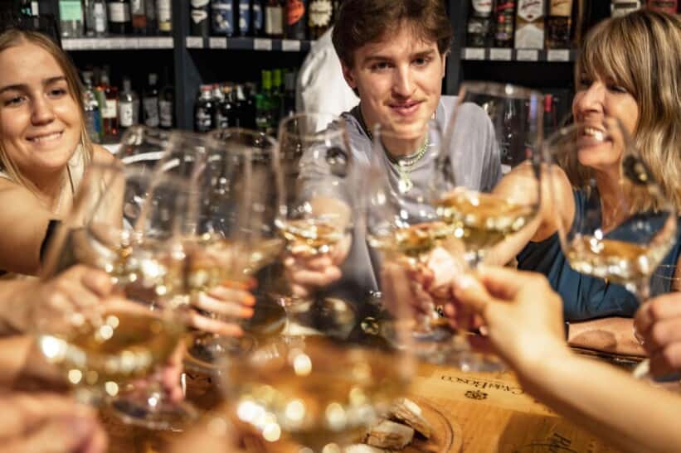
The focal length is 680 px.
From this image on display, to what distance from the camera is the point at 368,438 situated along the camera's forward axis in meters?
0.90

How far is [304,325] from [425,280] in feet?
1.08

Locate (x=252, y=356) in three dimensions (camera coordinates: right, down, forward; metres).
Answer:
(-0.08, 0.11, 0.59)

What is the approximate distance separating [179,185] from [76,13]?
8.20 feet

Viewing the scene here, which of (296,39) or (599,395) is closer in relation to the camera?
(599,395)

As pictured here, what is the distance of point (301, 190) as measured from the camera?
3.06 feet

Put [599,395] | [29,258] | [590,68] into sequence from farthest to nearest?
1. [590,68]
2. [29,258]
3. [599,395]

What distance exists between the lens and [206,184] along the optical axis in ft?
2.95

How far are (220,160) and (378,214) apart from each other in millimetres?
227

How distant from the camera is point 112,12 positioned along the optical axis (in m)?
3.09

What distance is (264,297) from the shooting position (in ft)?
2.31

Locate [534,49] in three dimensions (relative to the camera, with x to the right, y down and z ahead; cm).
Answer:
(80, -73, 280)

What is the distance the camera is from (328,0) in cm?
321

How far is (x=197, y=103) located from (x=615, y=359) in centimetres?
257

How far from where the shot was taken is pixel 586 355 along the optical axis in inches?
47.6

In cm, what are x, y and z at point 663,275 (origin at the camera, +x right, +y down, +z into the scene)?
(60, 9, 127)

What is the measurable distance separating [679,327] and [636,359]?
0.35m

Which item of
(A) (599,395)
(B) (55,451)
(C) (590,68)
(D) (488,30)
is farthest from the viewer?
(D) (488,30)

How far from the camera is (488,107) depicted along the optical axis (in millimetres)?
1097

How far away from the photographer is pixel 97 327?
2.16ft

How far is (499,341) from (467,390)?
0.34 metres

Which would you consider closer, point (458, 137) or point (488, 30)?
point (458, 137)

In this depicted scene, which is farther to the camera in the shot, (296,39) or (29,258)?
(296,39)
